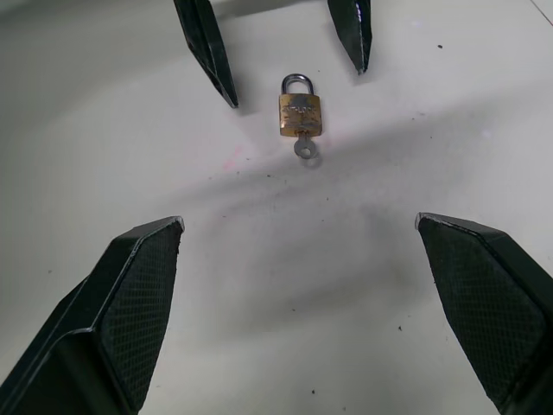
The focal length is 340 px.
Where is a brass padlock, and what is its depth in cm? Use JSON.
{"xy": [300, 108], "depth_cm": 18.6}
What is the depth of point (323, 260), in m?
0.161
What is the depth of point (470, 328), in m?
0.077
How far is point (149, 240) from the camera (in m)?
0.077
